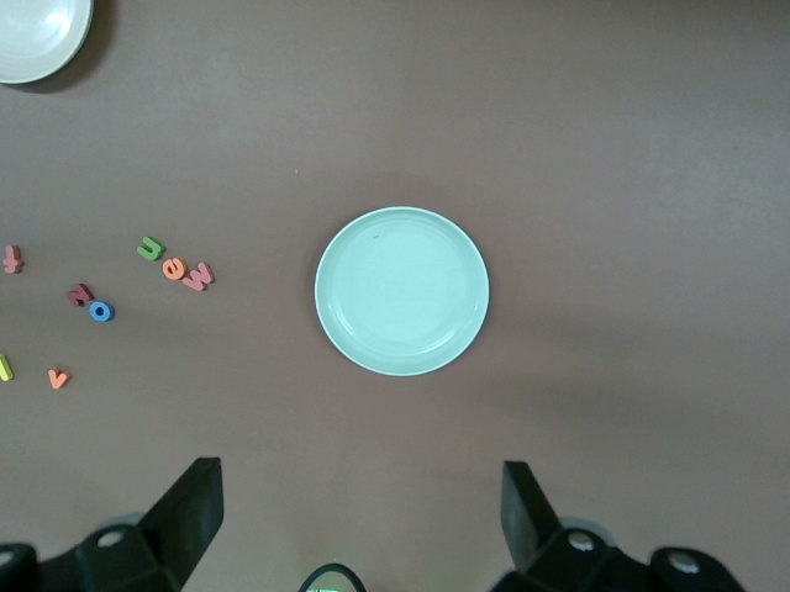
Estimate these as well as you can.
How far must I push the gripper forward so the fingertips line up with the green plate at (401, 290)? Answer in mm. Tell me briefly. Around 407 mm forward.
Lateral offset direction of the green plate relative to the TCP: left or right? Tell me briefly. Right, that's it.
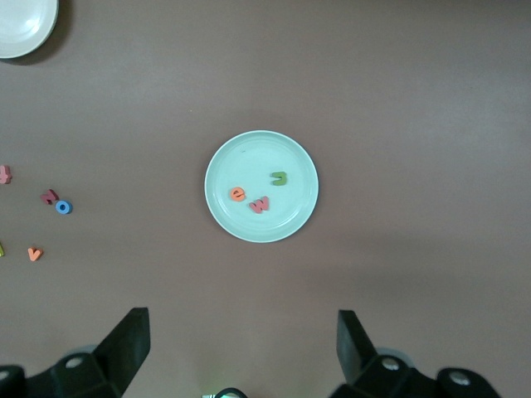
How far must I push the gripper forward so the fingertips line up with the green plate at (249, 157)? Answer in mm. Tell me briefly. Around 422 mm forward.
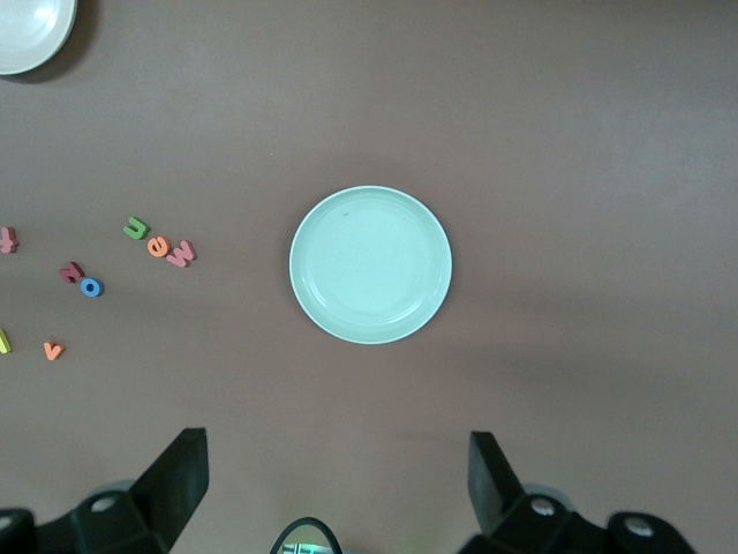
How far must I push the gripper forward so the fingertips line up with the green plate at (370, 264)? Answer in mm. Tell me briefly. Around 409 mm forward.
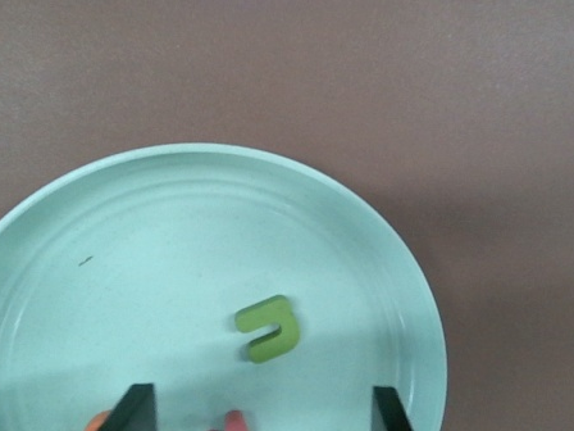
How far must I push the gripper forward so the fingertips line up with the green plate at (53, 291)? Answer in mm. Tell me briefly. Around 37 mm forward.
